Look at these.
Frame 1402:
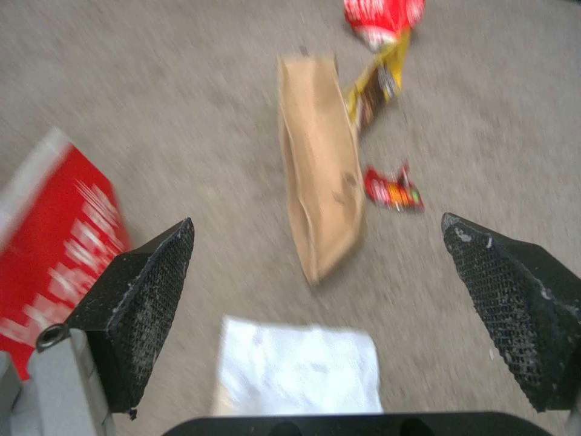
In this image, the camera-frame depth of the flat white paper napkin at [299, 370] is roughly 24cm.
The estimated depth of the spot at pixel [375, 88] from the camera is 41cm.
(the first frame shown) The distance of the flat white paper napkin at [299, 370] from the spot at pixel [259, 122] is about 25cm.
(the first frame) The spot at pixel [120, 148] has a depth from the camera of 34cm.
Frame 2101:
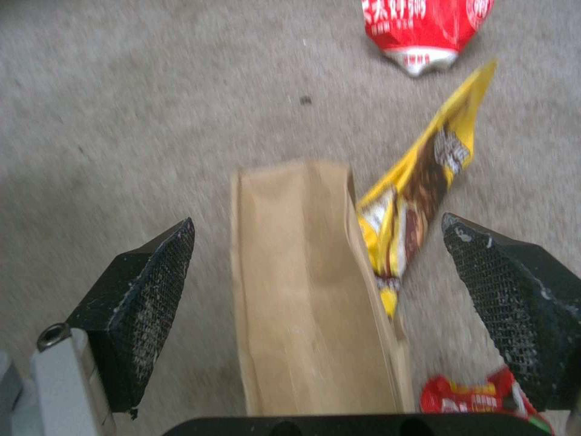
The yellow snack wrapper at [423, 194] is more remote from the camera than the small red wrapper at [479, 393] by 5cm.
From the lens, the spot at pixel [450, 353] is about 19cm away.
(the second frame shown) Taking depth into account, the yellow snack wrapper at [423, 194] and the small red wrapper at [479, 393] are 10cm apart.
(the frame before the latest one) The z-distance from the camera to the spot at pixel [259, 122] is 39cm.
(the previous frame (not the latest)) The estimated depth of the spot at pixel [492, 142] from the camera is 43cm.
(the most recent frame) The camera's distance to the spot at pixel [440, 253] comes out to 22cm.
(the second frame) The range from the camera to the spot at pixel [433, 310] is 20cm.
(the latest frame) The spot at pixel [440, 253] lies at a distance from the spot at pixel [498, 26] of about 32cm.
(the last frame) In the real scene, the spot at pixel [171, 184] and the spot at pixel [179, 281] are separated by 16cm, point to point.
